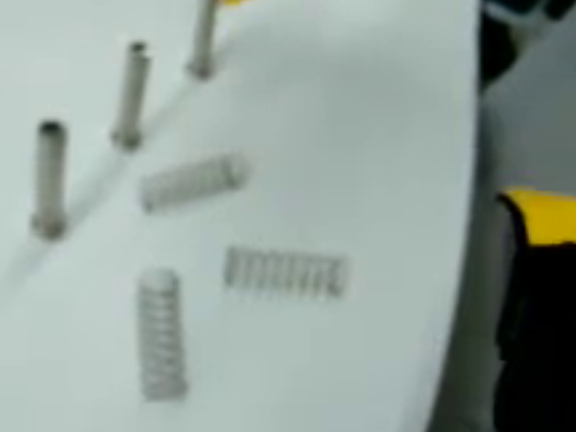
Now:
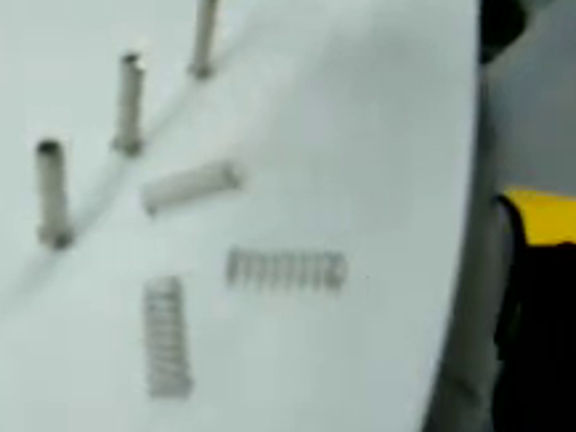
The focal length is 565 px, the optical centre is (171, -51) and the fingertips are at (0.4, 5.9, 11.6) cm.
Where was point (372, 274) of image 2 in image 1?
[371, 281]
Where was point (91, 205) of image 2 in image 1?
[86, 196]
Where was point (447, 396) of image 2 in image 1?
[446, 416]
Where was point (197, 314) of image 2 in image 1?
[194, 313]
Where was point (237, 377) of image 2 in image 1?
[233, 379]
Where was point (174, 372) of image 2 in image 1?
[170, 372]
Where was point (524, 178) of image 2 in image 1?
[524, 184]
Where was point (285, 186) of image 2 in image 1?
[283, 189]
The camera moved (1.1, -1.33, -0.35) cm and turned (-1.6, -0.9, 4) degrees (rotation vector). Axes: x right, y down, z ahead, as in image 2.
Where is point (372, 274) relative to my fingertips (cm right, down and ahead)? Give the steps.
Match in image 1: (371, 281)
Lens distortion: too large to triangulate
Estimated depth ≈ 21.6 cm
Right of the camera ≈ 9.2 cm
Down from the camera ≈ 14.9 cm
Offset = (right, down, depth) - fingertips = (9.2, 14.9, 21.6) - (0.4, 5.9, 11.6) = (8.8, 9.0, 10.0) cm
Between the fingers? no
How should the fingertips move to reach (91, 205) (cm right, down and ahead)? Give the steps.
Match in image 1: (86, 196)
Lens distortion: too large to triangulate
Estimated depth ≈ 24.9 cm
Right of the camera ≈ -3.8 cm
Down from the camera ≈ 12.3 cm
Offset = (right, down, depth) - fingertips = (-3.8, 12.3, 24.9) - (0.4, 5.9, 11.6) = (-4.2, 6.4, 13.3) cm
Between the fingers? no
